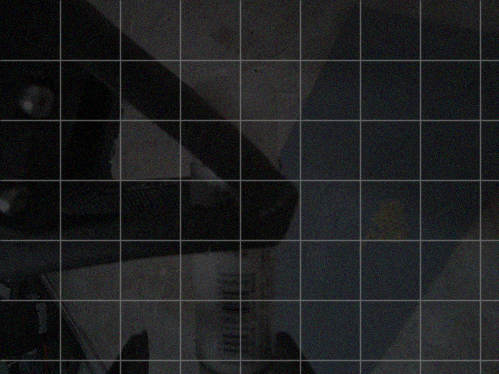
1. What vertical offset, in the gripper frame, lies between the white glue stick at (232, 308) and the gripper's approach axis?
up 1.7 centimeters
